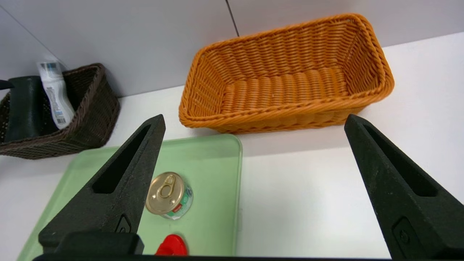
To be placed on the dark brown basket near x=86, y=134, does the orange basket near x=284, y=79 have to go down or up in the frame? down
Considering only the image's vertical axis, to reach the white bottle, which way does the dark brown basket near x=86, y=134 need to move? up
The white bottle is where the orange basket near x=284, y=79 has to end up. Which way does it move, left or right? left
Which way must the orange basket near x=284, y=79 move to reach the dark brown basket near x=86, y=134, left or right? left
